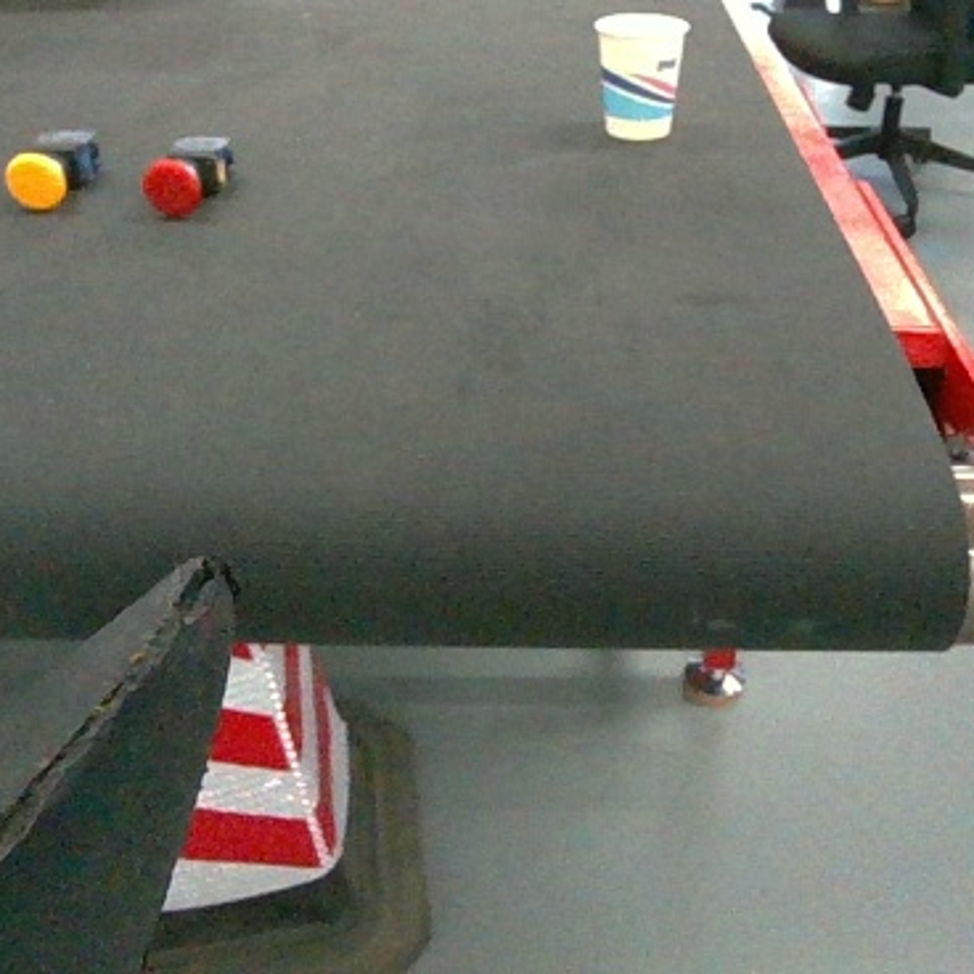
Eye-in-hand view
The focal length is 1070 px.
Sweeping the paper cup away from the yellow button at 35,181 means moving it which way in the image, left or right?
Right
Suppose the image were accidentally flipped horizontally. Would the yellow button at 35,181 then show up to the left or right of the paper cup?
Right
